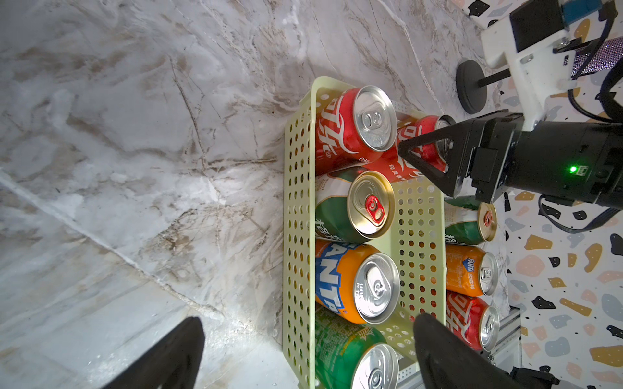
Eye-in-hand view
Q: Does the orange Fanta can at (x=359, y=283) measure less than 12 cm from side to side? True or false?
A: true
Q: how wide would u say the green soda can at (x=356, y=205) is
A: 7.0 cm
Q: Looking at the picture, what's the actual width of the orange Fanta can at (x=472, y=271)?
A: 7.1 cm
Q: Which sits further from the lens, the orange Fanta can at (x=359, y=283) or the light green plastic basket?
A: the light green plastic basket
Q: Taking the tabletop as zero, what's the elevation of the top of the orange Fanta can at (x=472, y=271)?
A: 11.2 cm
